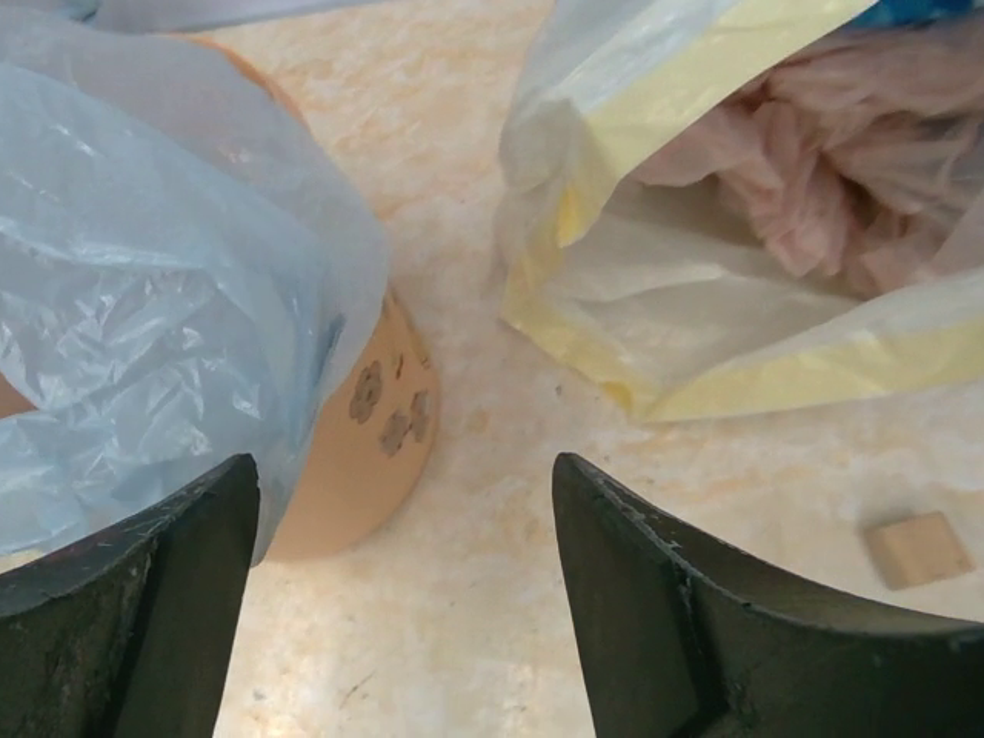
<question>To bring the small wooden block at x=917, y=549 within the gripper's grasp, should the gripper travel toward the camera image's left side?</question>
<answer>No.</answer>
<question>If this photo were mirrored left to right, would the part of the bag at x=79, y=268 end up on the right half?</question>
<answer>Yes.</answer>
